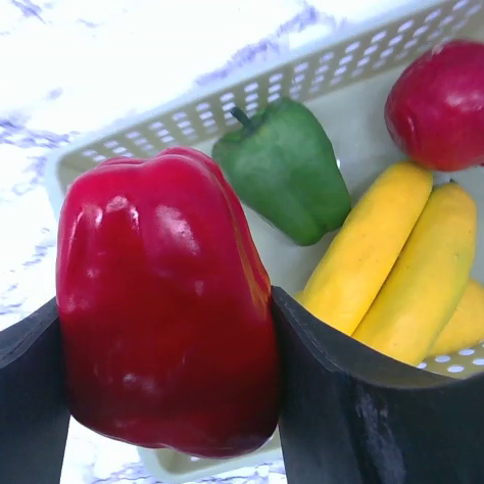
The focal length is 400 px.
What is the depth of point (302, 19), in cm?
29.2
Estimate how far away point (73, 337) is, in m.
0.103
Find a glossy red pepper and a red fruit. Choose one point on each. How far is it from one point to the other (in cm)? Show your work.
Glossy red pepper: pixel (164, 284), depth ≈ 9.8 cm
Red fruit: pixel (450, 112), depth ≈ 21.6 cm
Difference across the image ≈ 16.8 cm
Depth difference = 21.6 - 9.8 = 11.8 cm
Total distance = √(difference across the image² + depth difference²) = √(16.8² + 11.8²) = 20.5 cm
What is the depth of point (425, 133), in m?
0.227
